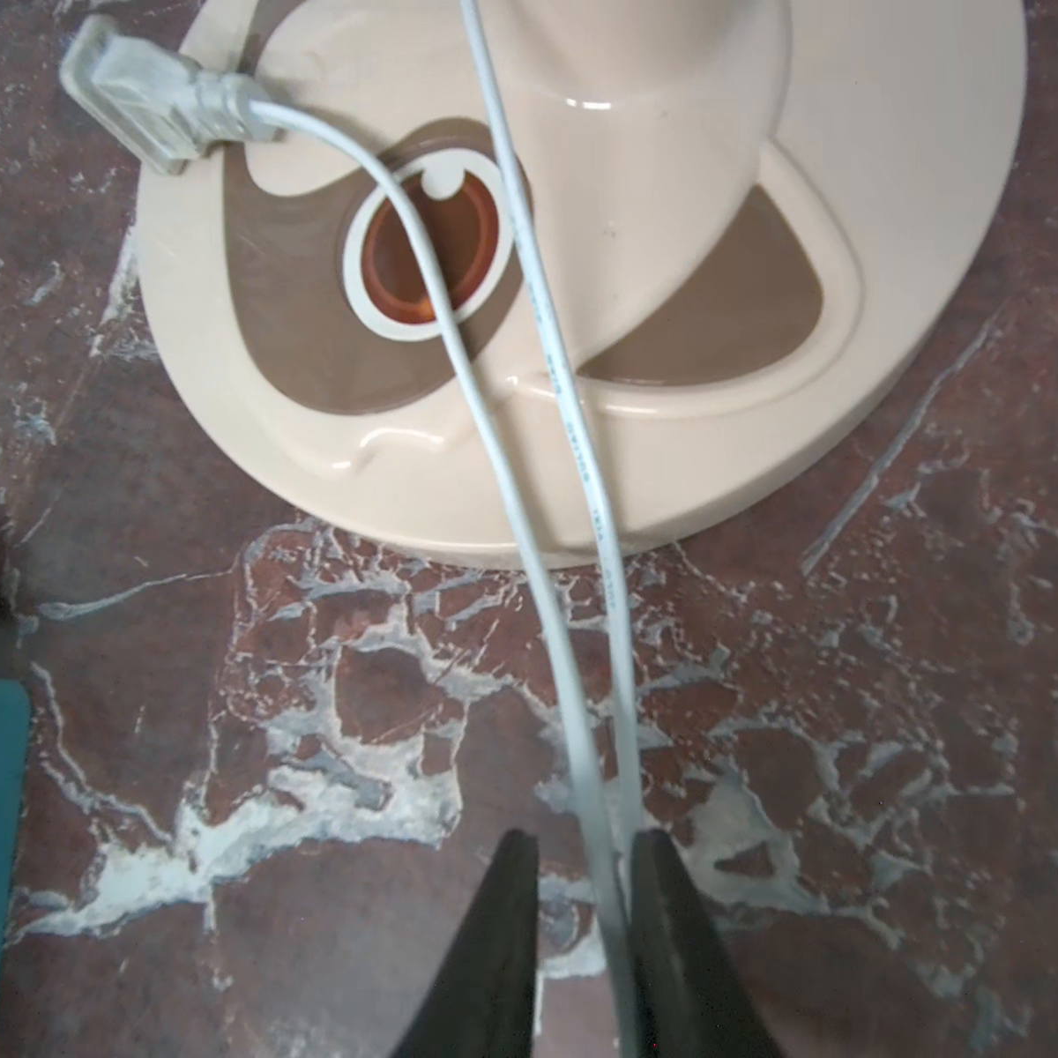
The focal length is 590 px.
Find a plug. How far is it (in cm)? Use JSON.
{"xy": [170, 108], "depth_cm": 13.9}
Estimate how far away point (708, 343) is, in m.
0.118
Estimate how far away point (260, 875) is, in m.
0.134
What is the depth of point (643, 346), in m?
0.119
